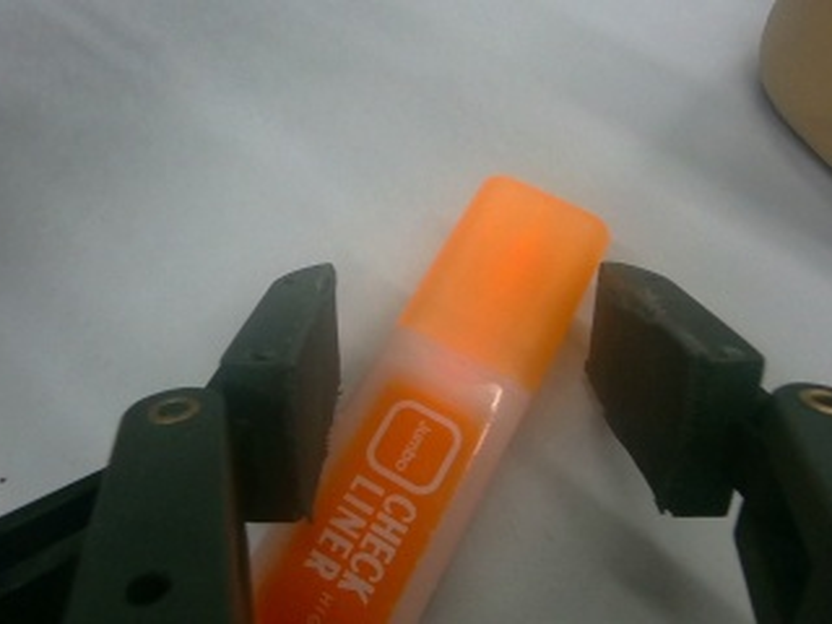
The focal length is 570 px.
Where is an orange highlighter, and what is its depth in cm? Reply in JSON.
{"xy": [352, 565], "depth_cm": 7.8}
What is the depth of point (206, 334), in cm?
11.2
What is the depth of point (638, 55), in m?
0.143
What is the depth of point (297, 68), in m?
0.143
